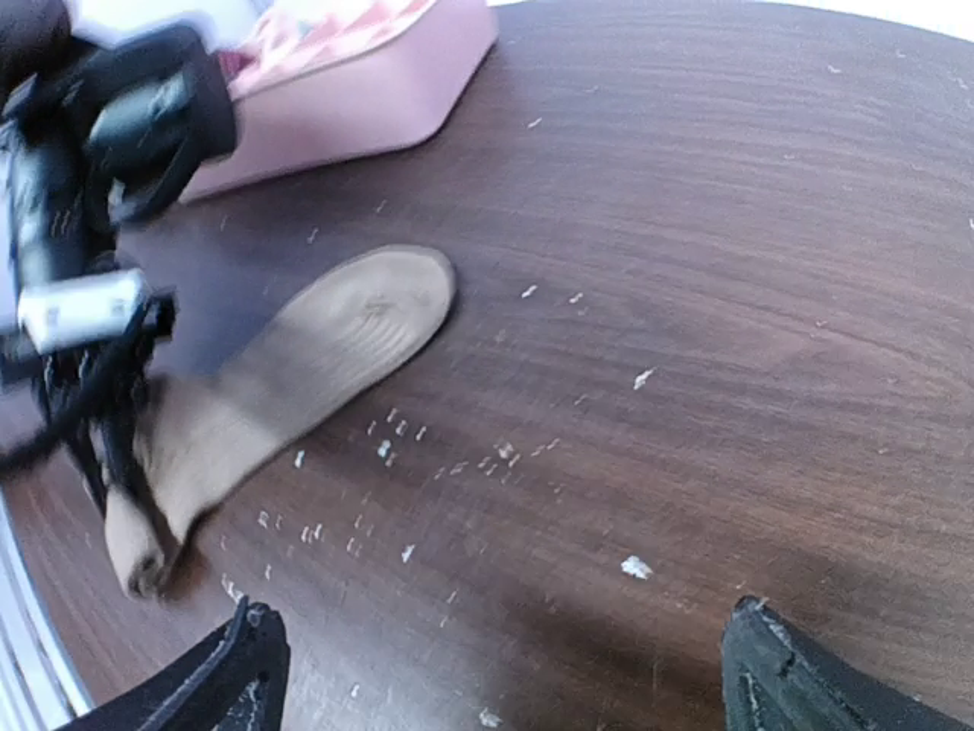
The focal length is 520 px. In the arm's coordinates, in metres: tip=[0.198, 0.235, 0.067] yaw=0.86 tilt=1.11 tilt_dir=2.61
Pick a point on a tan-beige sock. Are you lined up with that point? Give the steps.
Tan-beige sock: pixel (376, 308)
Spot straight below the gripper: (569, 658)
Gap right in the image ~ -0.080 m
Gap up in the image ~ 0.158 m
Image right, in the arm's axes = (cos(yaw), sin(yaw)) = (cos(0.86), sin(0.86)) = (0.652, 0.758)
Image up, in the arm's axes = (-sin(yaw), cos(yaw)) = (-0.758, 0.652)
Move = gap right * image right + gap up * image up = -0.080 * (0.652, 0.758) + 0.158 * (-0.758, 0.652) = (-0.172, 0.042) m
Target = tip + move = (0.198, 0.235) + (-0.172, 0.042) = (0.026, 0.277) m
Distance to move = sqrt((-0.172)**2 + 0.042**2) = 0.177 m
Lined up (within 0.02 m)? 0.177 >= 0.02, so no
